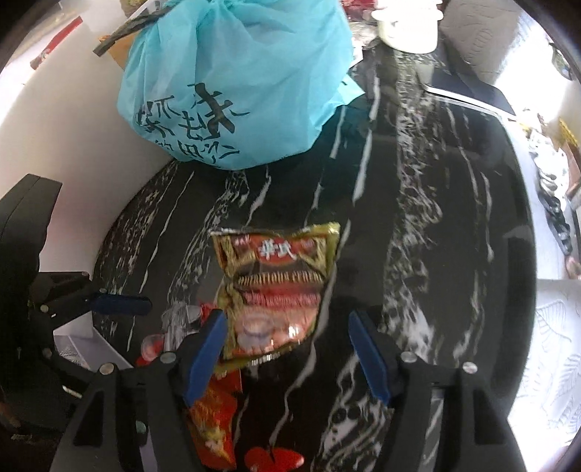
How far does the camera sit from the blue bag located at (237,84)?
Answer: 11.3 centimetres.
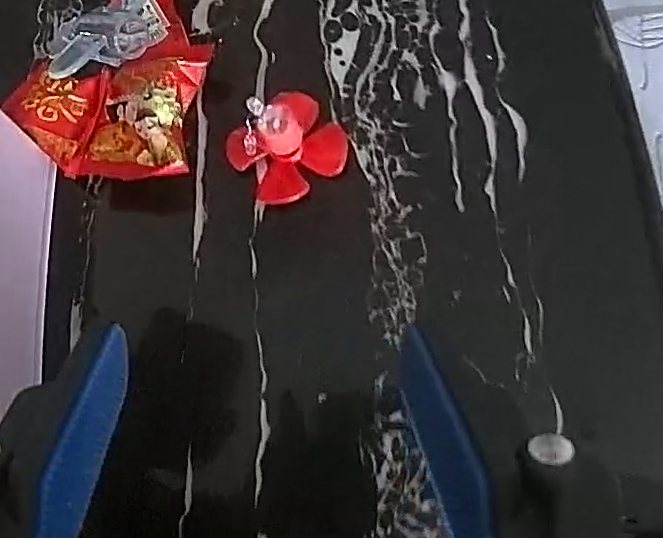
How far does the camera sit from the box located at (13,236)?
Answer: 24.3 centimetres.
